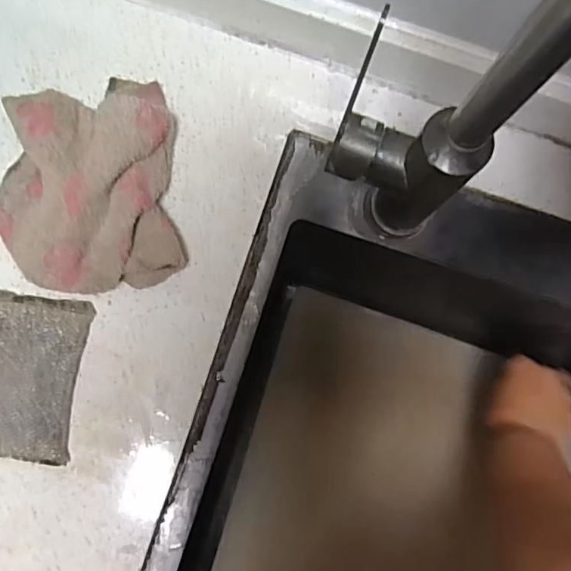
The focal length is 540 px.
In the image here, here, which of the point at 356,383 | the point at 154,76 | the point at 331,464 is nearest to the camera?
the point at 154,76

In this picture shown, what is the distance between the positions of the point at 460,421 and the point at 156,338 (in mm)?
318

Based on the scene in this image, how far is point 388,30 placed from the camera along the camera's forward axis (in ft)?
1.320

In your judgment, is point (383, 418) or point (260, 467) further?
point (383, 418)

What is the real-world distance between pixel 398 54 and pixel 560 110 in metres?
0.130

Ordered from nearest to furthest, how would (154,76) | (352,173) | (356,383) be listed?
1. (352,173)
2. (154,76)
3. (356,383)

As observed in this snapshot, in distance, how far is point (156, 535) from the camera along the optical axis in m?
0.375

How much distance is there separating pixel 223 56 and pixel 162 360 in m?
0.247

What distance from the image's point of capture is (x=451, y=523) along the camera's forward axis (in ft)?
1.520

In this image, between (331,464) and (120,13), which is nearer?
(120,13)

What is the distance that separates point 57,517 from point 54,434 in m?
0.058

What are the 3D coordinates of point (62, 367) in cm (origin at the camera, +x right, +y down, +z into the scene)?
(-15.7, 5.8, 37.4)

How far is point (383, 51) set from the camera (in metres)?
0.434

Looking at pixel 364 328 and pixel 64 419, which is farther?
pixel 364 328

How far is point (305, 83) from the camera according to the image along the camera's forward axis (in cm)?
44.4

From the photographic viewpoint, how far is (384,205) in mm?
416

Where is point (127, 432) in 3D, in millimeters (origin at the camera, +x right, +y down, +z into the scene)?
(-114, 106, 383)

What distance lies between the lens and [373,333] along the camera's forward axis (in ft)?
1.968

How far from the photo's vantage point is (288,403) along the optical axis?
50.9 cm

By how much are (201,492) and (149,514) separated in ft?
0.127

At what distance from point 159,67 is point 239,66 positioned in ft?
0.209

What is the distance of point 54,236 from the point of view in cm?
37.8

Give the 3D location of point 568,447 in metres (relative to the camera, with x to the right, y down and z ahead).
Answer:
(0.280, 0.161, 0.543)
